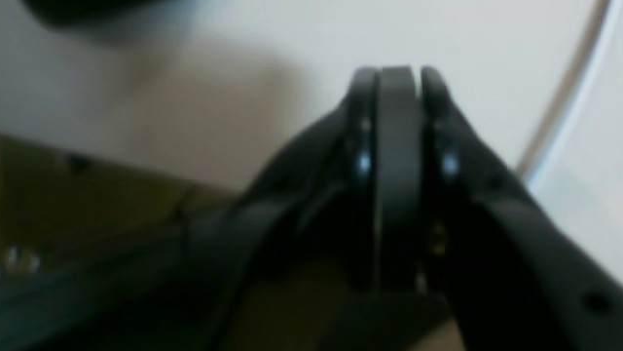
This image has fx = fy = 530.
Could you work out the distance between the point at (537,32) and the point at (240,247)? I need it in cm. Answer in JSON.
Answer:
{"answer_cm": 13}
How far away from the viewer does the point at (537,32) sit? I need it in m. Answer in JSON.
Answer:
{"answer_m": 0.16}
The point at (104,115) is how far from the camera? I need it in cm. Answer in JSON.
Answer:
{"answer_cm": 29}
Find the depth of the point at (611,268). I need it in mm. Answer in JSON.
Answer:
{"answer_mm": 167}
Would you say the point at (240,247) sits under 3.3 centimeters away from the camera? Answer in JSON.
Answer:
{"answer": false}
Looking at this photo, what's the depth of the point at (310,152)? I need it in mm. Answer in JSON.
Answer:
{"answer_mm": 94}
